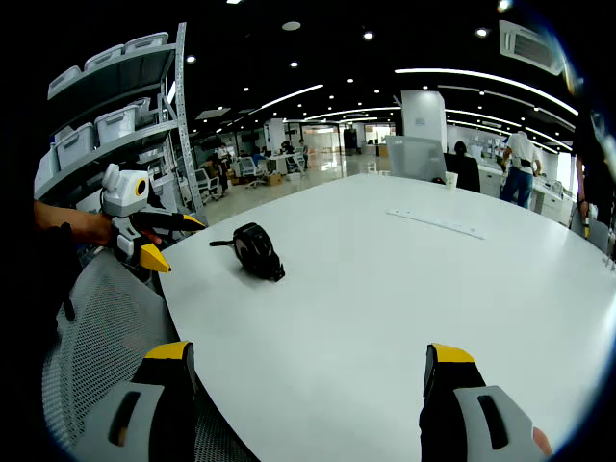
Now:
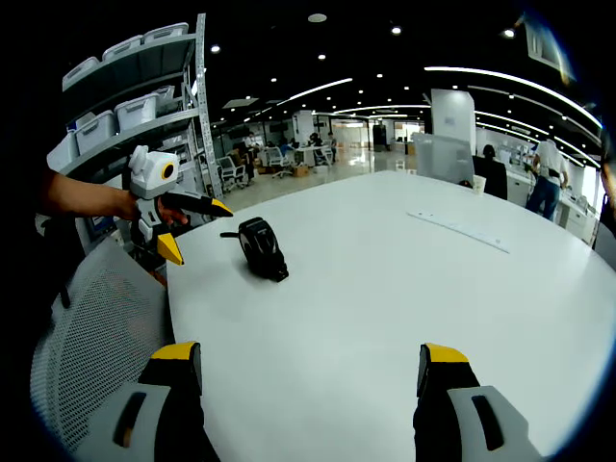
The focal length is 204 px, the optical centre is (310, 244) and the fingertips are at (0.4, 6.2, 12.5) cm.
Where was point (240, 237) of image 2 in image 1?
[234, 242]
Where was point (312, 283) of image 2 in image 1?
[308, 281]
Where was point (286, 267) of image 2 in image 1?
[282, 267]
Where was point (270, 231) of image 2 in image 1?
[265, 235]
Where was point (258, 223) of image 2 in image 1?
[253, 228]
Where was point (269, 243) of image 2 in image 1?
[266, 245]
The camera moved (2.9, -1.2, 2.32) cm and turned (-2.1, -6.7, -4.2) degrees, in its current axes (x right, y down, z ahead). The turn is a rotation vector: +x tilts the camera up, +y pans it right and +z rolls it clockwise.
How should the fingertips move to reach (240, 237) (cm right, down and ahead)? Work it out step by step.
Match in image 1: (234, 242)
Lens distortion: small
Without the rotation = (234, 242) rotated by (2.1, 6.7, 4.2) degrees = (261, 230)
Parallax in x = 261 - 240 = 21 px
Pixels from centre = 261 - 310 = -49 px
Depth = (focal length · move right - pixels from centre · move ahead) / parallax = (204 · 2.9 - (-49) · 2.32) / 21 = (591.6 - (-113.68)) / 21 = 705.28 / 21 = 33.6 cm
Right of the camera ≈ -12.1 cm
Down from the camera ≈ -1.3 cm
From the fingertips = (right, down, depth) - fingertips = (-12.1, -1.3, 33.6) - (0.4, 6.2, 12.5) = (-12.5, -7.5, 21.1) cm
Is that point where the fingertips would close? no
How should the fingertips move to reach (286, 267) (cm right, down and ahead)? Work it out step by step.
Match in image 1: (282, 267)
Lens distortion: small
Without the rotation = (282, 267) rotated by (2.1, 6.7, 4.2) degrees = (305, 258)
Parallax in x = 305 - 286 = 19 px
Pixels from centre = 305 - 310 = -5 px
Depth = (focal length · move right - pixels from centre · move ahead) / parallax = (204 · 2.9 - (-5) · 2.32) / 19 = (591.6 - (-11.6)) / 19 = 603.2 / 19 = 31.7 cm
Right of the camera = (x - centre x) · depth / focal length = (286 - 310) · 31.7 / 204 = -3.7 cm
Down from the camera = (y - centre y) · depth / focal length = (267 - 244) · 31.7 / 204 = 3.6 cm
From the fingertips = (right, down, depth) - fingertips = (-3.7, 3.6, 31.7) - (0.4, 6.2, 12.5) = (-4.1, -2.6, 19.2) cm
Is that point where the fingertips would close? no
